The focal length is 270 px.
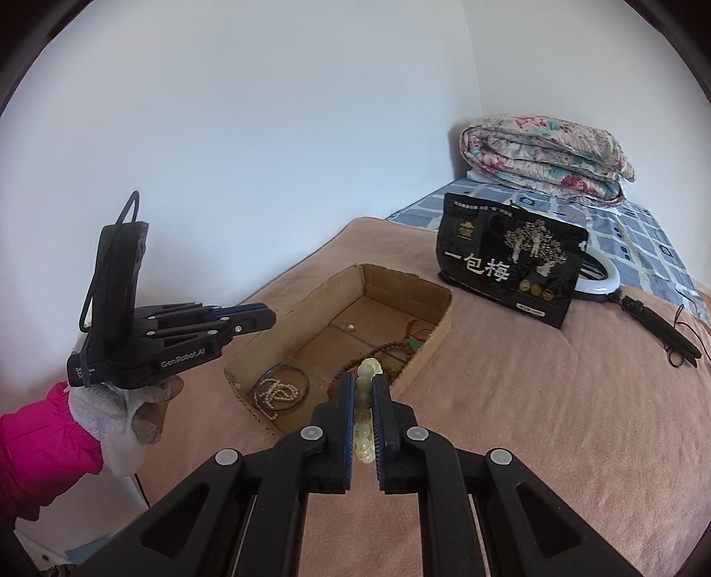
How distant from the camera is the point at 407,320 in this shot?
0.387 metres

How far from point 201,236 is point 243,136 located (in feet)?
0.655

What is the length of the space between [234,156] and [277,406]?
42.1 centimetres

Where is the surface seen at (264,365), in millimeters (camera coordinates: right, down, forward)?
(-122, 75, 339)

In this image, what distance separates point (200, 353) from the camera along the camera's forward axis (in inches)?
6.11

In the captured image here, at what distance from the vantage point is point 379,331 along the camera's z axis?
0.381 meters

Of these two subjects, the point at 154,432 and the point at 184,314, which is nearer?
the point at 154,432

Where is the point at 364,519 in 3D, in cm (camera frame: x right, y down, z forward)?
(0.7, 19.4, 19.6)

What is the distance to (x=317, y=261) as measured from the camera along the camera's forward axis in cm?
57.9

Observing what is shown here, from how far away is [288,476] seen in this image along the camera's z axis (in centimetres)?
6.0

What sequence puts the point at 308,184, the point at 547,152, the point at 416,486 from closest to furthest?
the point at 416,486 < the point at 308,184 < the point at 547,152

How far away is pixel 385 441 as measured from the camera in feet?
0.246

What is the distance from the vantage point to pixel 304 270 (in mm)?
556

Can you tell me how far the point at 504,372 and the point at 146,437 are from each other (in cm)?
38.0

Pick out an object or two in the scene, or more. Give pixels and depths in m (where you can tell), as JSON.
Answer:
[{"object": "pale bead bracelet", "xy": [362, 440]}, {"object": "dark bangle", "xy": [305, 377]}, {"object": "open cardboard box", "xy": [311, 291]}, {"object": "ring light", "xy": [600, 275]}, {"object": "black snack bag", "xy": [511, 266], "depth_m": 0.355}, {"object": "pearl strand", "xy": [276, 393]}]

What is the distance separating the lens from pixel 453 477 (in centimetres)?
5.9

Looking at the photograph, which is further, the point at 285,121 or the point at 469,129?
the point at 469,129

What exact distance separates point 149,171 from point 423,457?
1.597 ft
